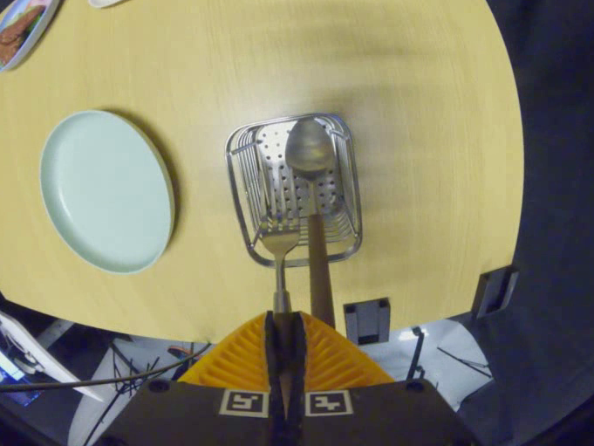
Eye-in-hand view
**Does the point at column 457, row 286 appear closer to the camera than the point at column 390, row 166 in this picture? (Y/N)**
N

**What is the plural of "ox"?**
Oxen

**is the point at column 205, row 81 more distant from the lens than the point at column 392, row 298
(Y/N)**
N

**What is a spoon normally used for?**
Scooping and eating food

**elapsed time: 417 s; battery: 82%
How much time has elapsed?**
The elapsed time is 417 seconds.

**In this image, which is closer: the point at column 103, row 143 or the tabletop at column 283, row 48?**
The tabletop at column 283, row 48 is closer.

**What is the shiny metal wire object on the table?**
It is a metal wire basket.

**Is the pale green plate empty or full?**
Empty

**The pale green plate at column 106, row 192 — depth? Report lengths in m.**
Close to 0.264 m.

